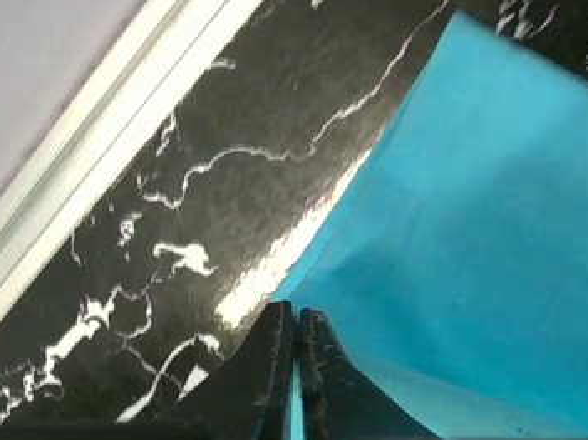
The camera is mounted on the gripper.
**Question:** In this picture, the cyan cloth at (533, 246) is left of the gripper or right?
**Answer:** right

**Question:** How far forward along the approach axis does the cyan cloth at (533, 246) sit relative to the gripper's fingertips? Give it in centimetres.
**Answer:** ~3.1 centimetres

